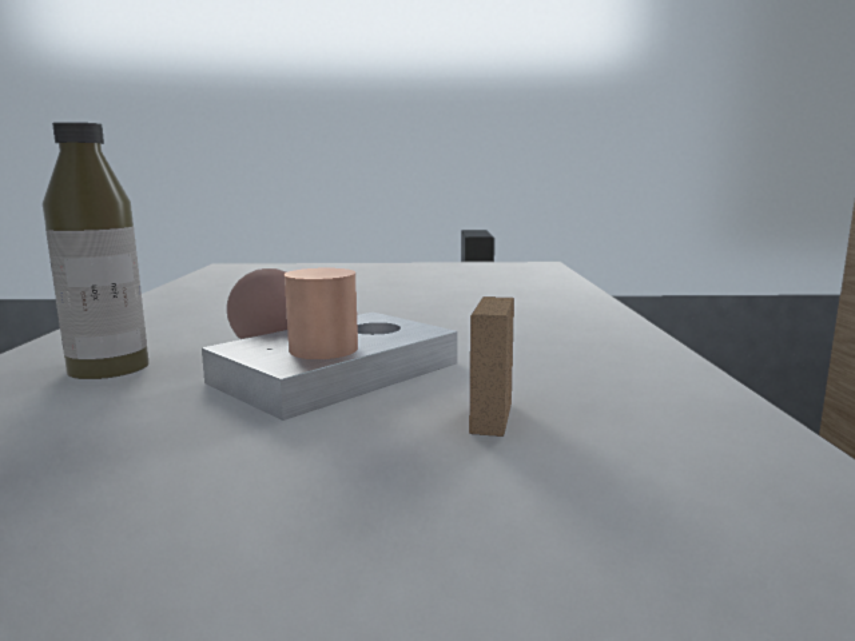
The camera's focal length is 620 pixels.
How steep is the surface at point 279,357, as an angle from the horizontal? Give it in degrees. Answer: 0 deg
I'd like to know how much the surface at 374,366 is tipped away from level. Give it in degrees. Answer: 90 deg
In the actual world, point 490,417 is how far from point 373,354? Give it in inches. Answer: 4.1 inches
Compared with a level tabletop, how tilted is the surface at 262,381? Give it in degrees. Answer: 89 deg
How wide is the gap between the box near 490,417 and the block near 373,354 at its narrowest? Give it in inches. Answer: 2.6 inches
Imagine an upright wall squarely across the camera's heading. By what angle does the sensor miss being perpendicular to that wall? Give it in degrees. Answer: 77 deg
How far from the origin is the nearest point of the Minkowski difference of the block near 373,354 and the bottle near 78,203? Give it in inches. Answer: 2.5 inches
